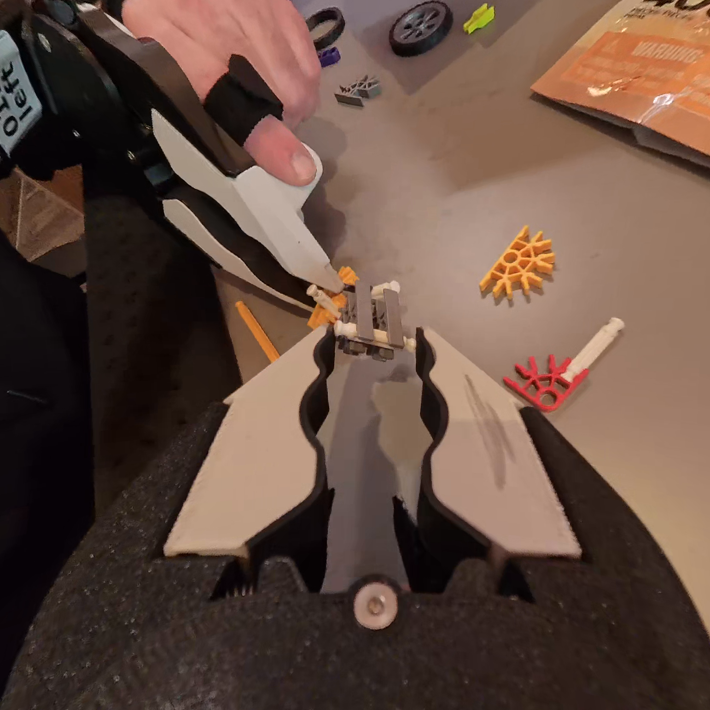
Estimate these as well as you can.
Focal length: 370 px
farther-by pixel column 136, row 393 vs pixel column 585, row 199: 5 cm.
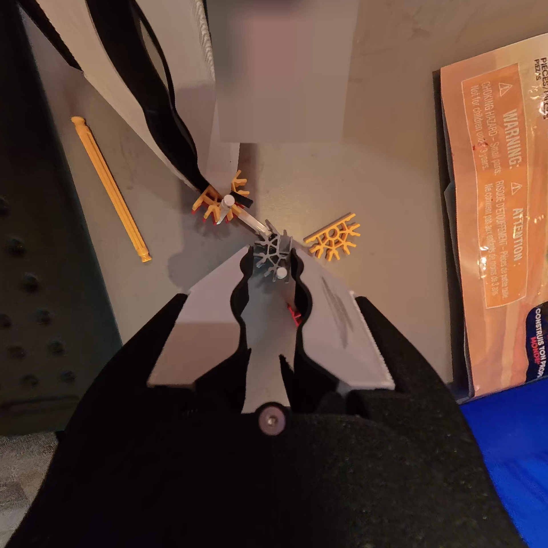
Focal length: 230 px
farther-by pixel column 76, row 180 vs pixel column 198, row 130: 5 cm.
